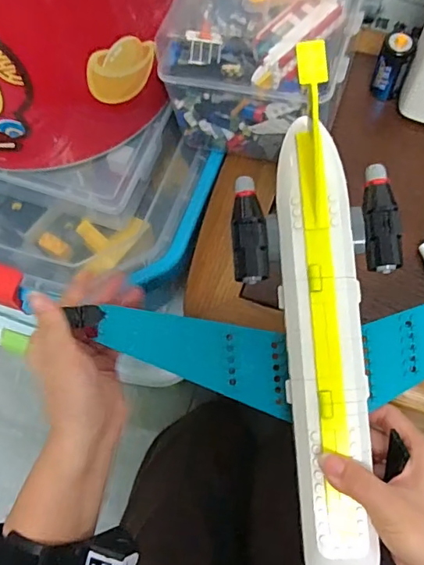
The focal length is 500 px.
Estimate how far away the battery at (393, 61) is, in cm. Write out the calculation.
Edge pixels: (405, 30), (377, 100)
True size ~ 7.7 cm
Apparent size = sqrt((405 - 377)**2 + (100 - 30)**2) = 75 px
Depth = focal length * true size / apparent size = 500 * 7.7 / 75 = 51.3 cm
